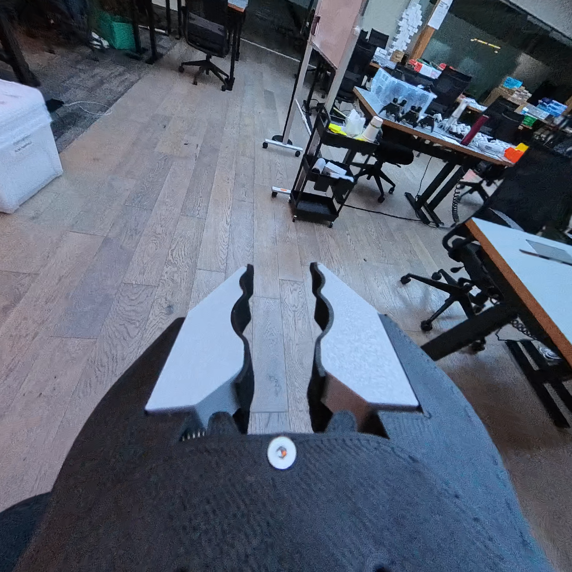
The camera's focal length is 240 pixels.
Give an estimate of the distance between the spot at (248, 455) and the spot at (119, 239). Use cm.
~160.7 centimetres.

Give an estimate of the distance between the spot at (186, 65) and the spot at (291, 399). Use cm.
~431.9 centimetres.

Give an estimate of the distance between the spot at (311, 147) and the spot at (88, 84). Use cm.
~240.2 centimetres.

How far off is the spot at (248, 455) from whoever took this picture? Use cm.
~5.0 centimetres.

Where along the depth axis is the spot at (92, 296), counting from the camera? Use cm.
~110.3 centimetres.

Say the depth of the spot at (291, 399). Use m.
~1.084 metres.

